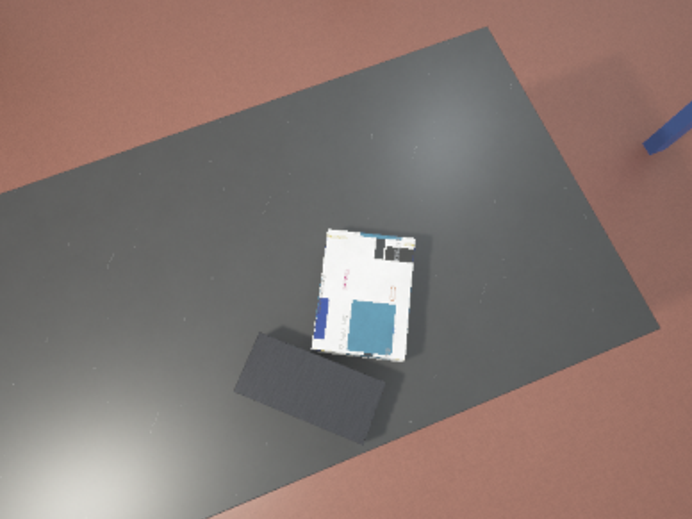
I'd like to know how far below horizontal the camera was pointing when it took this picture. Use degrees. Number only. 73
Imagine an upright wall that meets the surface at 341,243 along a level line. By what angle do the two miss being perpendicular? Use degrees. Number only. 0
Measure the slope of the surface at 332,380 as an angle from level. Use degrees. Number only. 0
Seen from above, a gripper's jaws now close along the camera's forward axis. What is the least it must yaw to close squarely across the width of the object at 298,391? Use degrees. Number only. 21
